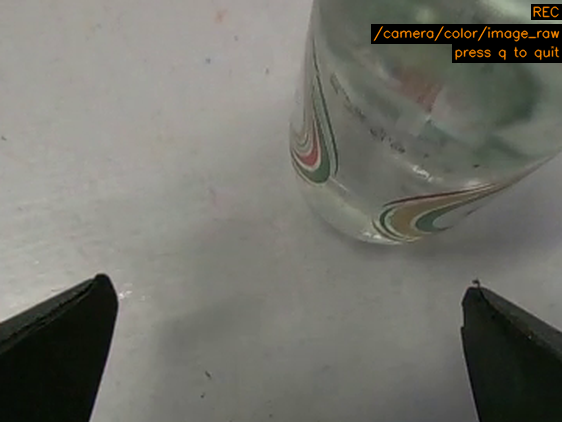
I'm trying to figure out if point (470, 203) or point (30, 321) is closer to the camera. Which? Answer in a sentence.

Point (470, 203) and point (30, 321) differ in depth, and the closer of them is point (30, 321).

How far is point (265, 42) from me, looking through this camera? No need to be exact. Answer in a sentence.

Along the camera's viewing axis, point (265, 42) is 222 mm out.

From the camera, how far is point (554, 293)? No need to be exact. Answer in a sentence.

The distance between the lens and point (554, 293) is 206 mm.

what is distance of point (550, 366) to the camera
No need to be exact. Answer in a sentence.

The distance from the camera to point (550, 366) comes out to 92 mm.

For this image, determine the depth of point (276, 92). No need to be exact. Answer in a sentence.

The camera is separated from point (276, 92) by 218 mm.

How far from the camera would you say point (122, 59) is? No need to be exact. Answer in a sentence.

Point (122, 59) is at a depth of 217 mm.

